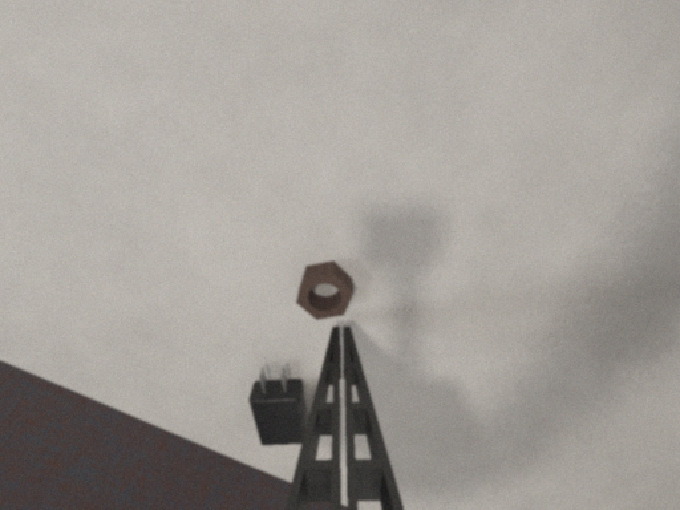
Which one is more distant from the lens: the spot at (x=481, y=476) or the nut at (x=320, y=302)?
The spot at (x=481, y=476)
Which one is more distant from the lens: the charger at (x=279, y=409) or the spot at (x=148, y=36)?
The charger at (x=279, y=409)
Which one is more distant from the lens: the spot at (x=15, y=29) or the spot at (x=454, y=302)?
The spot at (x=454, y=302)
